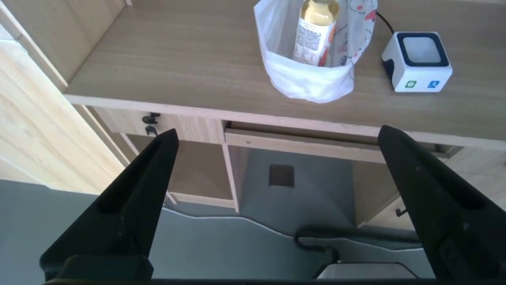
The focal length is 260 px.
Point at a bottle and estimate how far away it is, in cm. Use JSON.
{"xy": [319, 16], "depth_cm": 42.7}
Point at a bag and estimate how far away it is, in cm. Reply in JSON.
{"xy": [317, 84], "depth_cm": 44.2}
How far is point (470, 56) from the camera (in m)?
0.579
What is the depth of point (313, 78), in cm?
43.5
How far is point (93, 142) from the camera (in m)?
0.675
